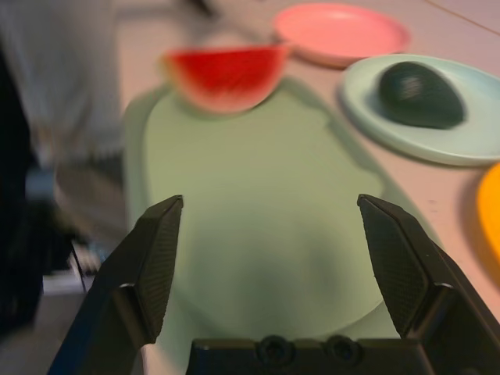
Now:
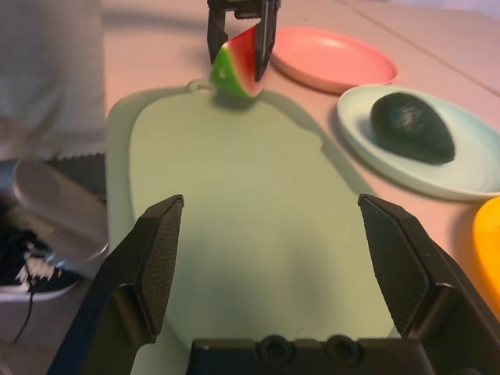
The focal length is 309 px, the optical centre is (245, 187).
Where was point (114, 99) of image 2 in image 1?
[128, 99]
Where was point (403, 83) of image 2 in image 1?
[417, 47]
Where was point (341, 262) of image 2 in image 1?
[344, 235]
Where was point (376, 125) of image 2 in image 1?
[383, 97]
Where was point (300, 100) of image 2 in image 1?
[307, 79]
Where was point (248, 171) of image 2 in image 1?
[255, 156]
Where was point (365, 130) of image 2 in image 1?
[372, 102]
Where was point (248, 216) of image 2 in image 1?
[256, 198]
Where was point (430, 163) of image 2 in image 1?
[439, 129]
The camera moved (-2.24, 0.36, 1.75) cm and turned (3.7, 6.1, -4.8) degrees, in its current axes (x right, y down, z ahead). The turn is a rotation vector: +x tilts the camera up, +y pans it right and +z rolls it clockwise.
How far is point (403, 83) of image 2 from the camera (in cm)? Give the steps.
Same point in image 1: (417, 47)
Lens distortion: small
Without the rotation = (417, 47) rotated by (-3.7, -6.1, 4.8) degrees = (382, 89)
Disparity in x = 382 − 403 = -21 px
Pixels from centre = 382 − 245 = 137 px
Depth = (focal length × move right − pixels from centre × move ahead) ÷ disparity = (309 × (-2.24) − 137 × 1.75) ÷ (-21) = (-692.16 − 239.75) ÷ (-21) = -931.91 ÷ (-21) = 44.4 cm
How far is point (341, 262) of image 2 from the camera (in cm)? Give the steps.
Same point in image 1: (344, 235)
Lens distortion: small
Without the rotation = (344, 235) rotated by (-3.7, -6.1, 4.8) degrees = (305, 261)
Disparity in x = 305 − 341 = -36 px
Pixels from centre = 305 − 245 = 60 px
Depth = (focal length × move right − pixels from centre × move ahead) ÷ disparity = (309 × (-2.24) − 60 × 1.75) ÷ (-36) = (-692.16 − 105) ÷ (-36) = -797.16 ÷ (-36) = 22.1 cm
